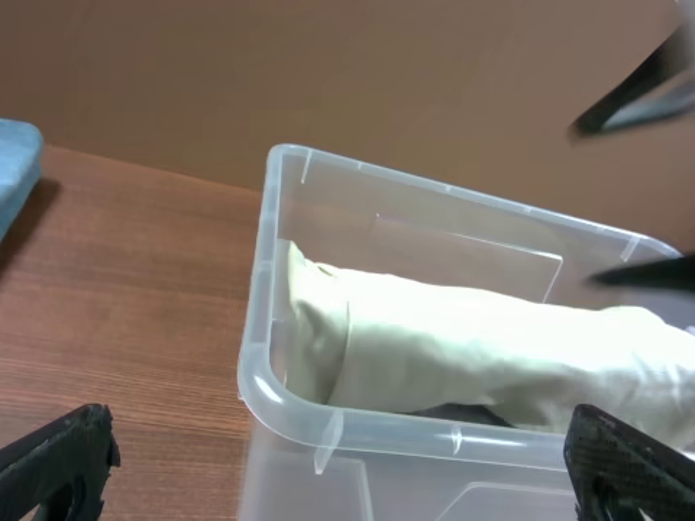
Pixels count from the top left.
Is the spot at (521, 248) in front of the spot at (487, 187), as seen from the camera? Answer yes or no.
Yes.
Is the spot at (614, 449) in front of the spot at (659, 313), as seen from the camera? Answer yes or no.
Yes.
Is the spot at (572, 178) in front of the spot at (239, 332), as seen from the camera? Answer yes or no.
No.
